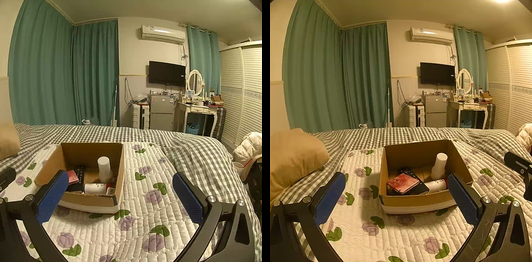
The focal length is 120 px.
point-to-point distance the black remote at pixel <79, 173>–the checked bedding at pixel <192, 152>	36.5 centimetres
depth at the checked bedding at pixel <192, 152>	35.2 centimetres
range pixel <126, 138> to the upright white bottle at pixel <104, 169>	30.9 centimetres
the black remote at pixel <79, 173> or pixel <200, 129> farther away	pixel <200, 129>
